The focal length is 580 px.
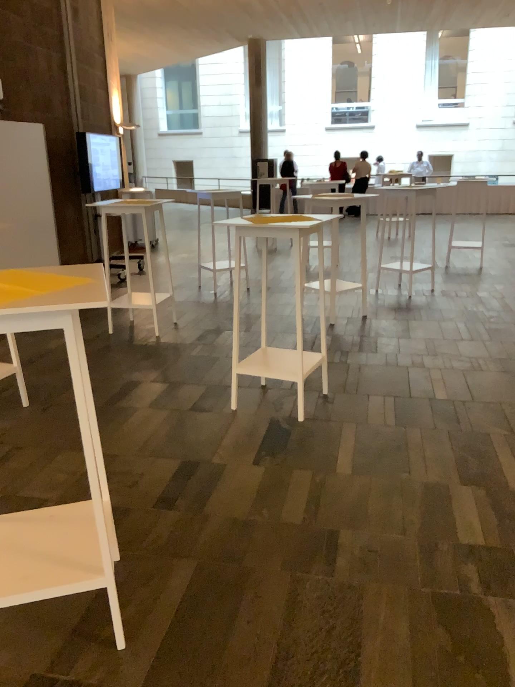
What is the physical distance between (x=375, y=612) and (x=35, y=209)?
304cm

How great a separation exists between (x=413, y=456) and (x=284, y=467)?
69 cm

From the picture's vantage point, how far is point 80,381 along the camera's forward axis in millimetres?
1743

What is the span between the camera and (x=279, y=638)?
1908 mm

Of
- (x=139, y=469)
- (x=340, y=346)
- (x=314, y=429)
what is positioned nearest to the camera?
(x=139, y=469)

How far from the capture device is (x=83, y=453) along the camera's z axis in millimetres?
2207

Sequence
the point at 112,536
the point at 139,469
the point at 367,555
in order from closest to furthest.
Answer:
the point at 112,536 → the point at 367,555 → the point at 139,469

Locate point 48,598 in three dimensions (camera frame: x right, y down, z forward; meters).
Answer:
(-0.73, 0.90, 2.01)

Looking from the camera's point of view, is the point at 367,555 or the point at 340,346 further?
the point at 340,346

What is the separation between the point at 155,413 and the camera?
3.62 metres

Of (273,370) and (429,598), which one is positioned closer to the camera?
(429,598)

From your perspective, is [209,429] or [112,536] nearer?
[112,536]

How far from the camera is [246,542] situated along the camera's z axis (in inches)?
94.3

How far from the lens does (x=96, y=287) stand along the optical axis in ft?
5.42

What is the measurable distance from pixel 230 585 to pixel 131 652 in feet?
1.42

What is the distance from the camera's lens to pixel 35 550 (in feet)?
6.37

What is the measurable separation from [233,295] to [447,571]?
1862mm

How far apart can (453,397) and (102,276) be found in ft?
9.11

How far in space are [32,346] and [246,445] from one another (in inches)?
72.0

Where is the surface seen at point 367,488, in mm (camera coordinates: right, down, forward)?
(522, 704, 2760)

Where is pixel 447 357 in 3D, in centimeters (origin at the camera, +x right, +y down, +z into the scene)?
(150, 12, 455)

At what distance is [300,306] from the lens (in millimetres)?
3305

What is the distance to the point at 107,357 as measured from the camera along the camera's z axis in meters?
4.61
